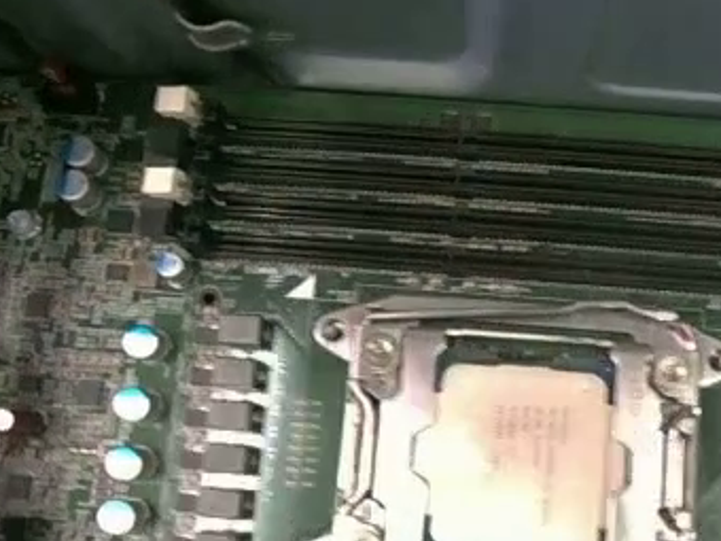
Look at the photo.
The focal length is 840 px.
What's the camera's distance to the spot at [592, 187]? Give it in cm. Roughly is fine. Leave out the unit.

21

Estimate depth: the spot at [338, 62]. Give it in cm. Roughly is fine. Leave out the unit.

22

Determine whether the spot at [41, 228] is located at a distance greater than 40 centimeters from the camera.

No

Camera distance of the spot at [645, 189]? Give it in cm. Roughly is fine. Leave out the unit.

21

